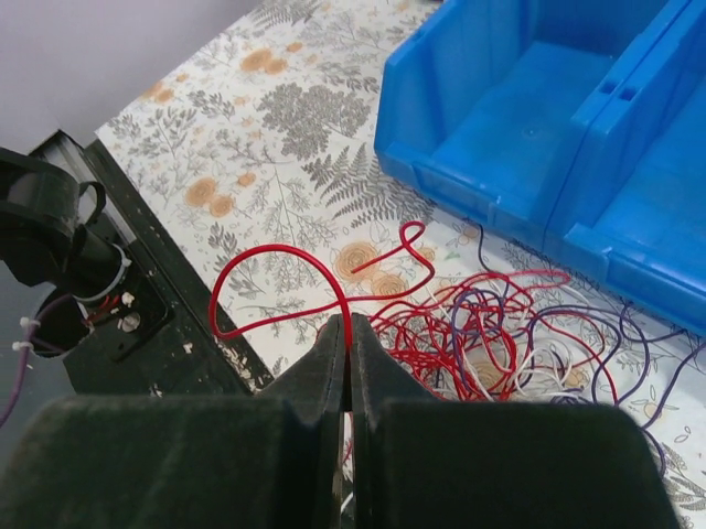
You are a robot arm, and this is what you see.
1. How far back from the lens is the spot at 420,119 (cm)? Just the number.
36.2
2. Work out how far the spot at 126,338 is from the camera's viewpoint. In cm, please. Just the number.
40.4
3. The spot at 126,338 from the spot at 434,72, distance (cm)? Just the number.
36.1
4. I need to know if the spot at 70,182 is closer than 80 centimetres to the camera. Write 1 for yes and 0 for no.
1
5. Distance of the spot at 184,130 from the lens (cm)? Just the number.
54.5
6. How do the spot at 6,363 and the spot at 434,72 compare, which is closer to the camera?
spot at 434,72
7. how far away is the spot at 555,228 from the camera in this shot
In cm, please. Just the number.
27.2
